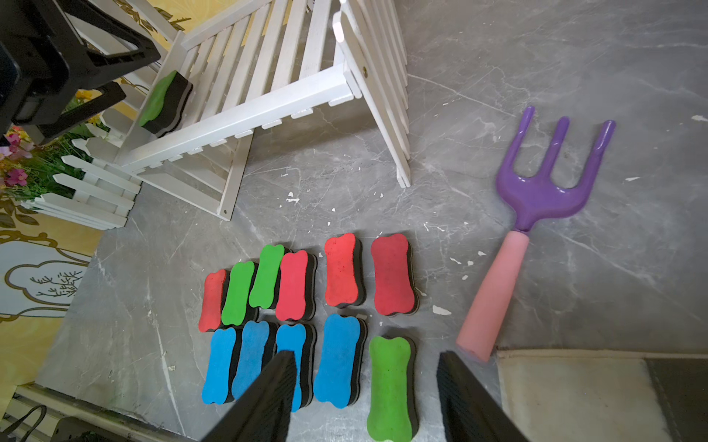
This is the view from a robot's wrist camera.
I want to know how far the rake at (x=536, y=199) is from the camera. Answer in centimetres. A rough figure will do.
22 cm
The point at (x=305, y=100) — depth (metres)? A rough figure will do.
0.18 m
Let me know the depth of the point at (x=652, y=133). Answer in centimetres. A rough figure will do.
21 cm
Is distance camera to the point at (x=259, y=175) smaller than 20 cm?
No
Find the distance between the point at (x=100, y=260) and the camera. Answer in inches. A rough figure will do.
19 in
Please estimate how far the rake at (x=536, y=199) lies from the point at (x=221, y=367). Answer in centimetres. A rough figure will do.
36 cm
